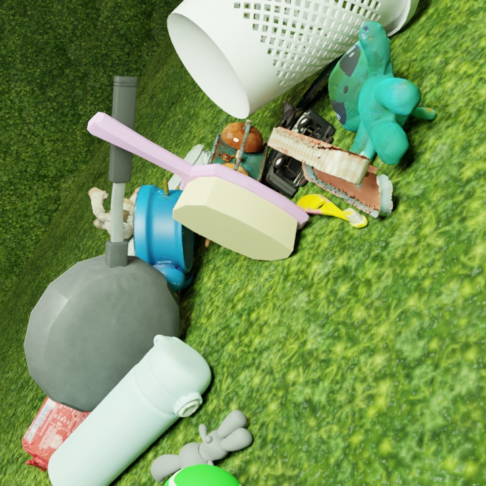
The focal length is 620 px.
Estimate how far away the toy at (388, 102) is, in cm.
55.3
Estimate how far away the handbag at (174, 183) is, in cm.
89.0
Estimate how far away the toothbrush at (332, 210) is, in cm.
57.1
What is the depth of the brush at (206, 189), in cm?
58.2
